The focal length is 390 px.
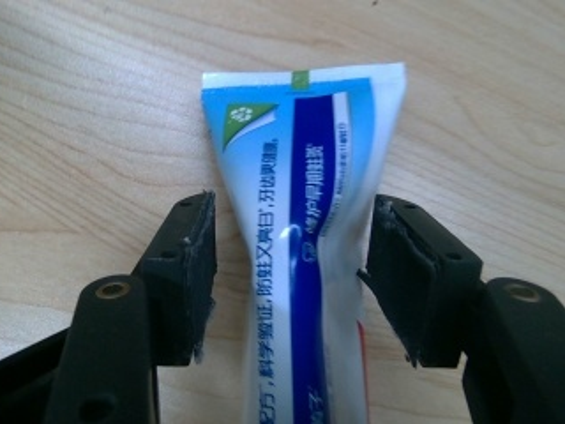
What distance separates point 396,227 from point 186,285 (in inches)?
1.85

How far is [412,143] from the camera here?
135 millimetres

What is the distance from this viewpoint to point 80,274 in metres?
0.110

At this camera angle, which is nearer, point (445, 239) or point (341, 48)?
point (445, 239)

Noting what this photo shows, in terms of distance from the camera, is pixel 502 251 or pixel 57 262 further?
pixel 502 251

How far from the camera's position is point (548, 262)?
0.135 metres

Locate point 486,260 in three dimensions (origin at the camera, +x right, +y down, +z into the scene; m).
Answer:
(0.068, 0.016, 0.131)

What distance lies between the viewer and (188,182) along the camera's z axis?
0.393 feet

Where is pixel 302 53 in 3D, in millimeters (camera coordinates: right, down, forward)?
(7, -55, 135)

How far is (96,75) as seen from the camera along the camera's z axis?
0.121 meters

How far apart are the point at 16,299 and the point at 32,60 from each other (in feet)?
0.247

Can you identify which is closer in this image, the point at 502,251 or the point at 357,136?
the point at 357,136

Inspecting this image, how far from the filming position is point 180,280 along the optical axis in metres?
0.071

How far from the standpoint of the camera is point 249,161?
0.094m

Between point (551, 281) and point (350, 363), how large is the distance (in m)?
0.089

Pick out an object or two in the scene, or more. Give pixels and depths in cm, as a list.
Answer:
- tube [302, 177]: 8.9 cm

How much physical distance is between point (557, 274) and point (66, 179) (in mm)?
164

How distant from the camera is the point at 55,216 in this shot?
111 mm
